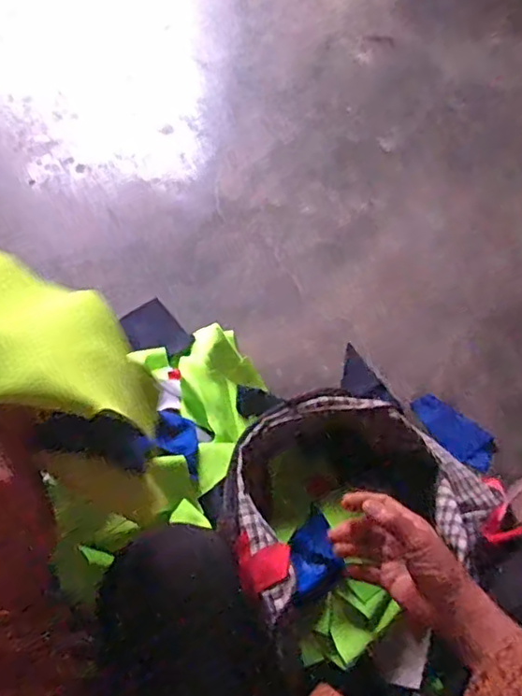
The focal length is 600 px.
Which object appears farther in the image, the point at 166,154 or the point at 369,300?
the point at 166,154

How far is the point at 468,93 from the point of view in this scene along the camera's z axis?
4.219ft

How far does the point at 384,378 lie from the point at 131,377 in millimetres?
682

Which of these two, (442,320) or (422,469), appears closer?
(422,469)

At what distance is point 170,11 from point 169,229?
0.611 metres

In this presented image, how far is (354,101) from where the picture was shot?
1.350 meters

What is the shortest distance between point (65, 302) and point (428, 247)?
3.177ft

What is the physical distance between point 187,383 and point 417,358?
42.1 cm

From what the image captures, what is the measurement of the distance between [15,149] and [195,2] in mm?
557

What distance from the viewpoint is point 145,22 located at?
143.1 centimetres

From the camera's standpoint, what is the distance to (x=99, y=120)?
1.256 metres

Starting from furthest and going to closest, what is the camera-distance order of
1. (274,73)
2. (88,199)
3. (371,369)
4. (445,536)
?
(274,73), (88,199), (371,369), (445,536)

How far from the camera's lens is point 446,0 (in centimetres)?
145.6

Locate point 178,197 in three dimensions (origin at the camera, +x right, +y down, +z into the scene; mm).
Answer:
(-156, -280, 1175)

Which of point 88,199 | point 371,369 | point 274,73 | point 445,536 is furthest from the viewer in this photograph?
point 274,73

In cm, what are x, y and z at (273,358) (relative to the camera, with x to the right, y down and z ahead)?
(2.2, 2.0, 102.9)

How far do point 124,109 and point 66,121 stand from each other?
0.385ft

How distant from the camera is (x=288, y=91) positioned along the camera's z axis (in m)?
1.353

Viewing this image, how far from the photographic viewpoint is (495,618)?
1.473 ft

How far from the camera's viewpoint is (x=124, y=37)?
1.402 m

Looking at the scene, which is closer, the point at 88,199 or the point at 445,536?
the point at 445,536

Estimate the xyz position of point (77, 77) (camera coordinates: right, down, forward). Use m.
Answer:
(-0.379, -0.553, 1.316)

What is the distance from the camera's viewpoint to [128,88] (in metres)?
1.311
